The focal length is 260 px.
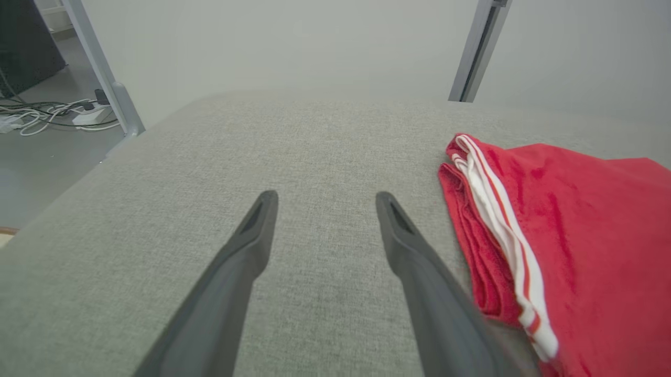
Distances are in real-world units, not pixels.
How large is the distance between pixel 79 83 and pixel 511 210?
7.072 ft

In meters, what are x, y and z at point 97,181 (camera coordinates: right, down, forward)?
(-0.234, 0.000, 0.245)

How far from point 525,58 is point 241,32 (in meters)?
0.692

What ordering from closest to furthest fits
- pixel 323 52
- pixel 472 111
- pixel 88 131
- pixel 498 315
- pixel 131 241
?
pixel 498 315
pixel 131 241
pixel 472 111
pixel 323 52
pixel 88 131

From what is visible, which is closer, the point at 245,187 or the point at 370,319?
the point at 370,319

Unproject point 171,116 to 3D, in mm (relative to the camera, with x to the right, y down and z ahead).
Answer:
(-236, -94, 367)

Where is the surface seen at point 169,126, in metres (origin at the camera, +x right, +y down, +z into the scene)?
(-0.218, -0.072, 0.334)

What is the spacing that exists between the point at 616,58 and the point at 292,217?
81.3 centimetres

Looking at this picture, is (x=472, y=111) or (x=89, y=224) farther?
(x=472, y=111)

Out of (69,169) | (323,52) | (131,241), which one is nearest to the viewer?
(131,241)

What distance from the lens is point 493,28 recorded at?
563mm

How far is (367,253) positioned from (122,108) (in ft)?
3.512

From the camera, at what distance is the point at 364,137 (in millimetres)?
287

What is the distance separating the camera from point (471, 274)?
0.156 m

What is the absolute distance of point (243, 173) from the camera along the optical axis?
23.8cm

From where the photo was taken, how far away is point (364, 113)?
341mm

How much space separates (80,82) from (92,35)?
3.486 ft

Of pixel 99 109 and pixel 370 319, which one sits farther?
pixel 99 109

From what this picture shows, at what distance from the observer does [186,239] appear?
0.603 feet

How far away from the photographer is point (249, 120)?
0.328 meters

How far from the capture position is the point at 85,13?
2.243 ft

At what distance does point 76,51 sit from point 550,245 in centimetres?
296.8

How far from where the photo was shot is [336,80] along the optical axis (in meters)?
0.685
